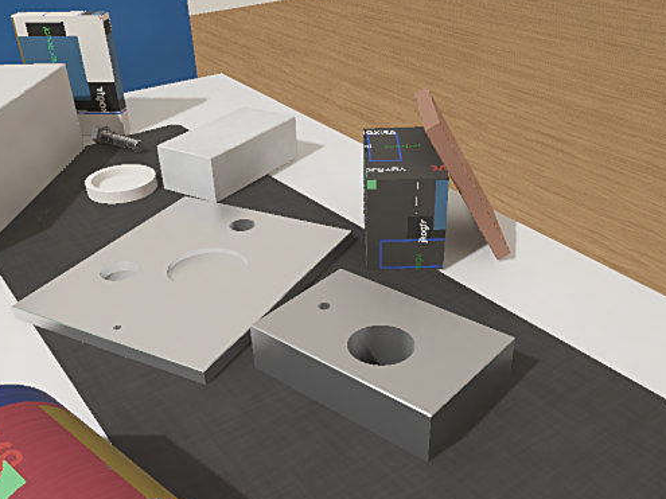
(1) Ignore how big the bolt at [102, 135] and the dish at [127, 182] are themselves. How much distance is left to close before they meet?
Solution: 3.9 centimeters
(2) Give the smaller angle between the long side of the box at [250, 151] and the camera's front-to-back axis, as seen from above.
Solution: 34 deg
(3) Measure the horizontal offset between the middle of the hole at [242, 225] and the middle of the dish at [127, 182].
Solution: 13.1 centimeters
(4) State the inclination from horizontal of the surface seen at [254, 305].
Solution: 0 deg
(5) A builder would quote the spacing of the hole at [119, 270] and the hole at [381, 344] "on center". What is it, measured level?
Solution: 17.9 centimeters
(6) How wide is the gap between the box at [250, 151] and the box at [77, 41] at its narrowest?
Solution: 11.6 centimeters
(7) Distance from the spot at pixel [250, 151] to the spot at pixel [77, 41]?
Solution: 20.1 centimeters
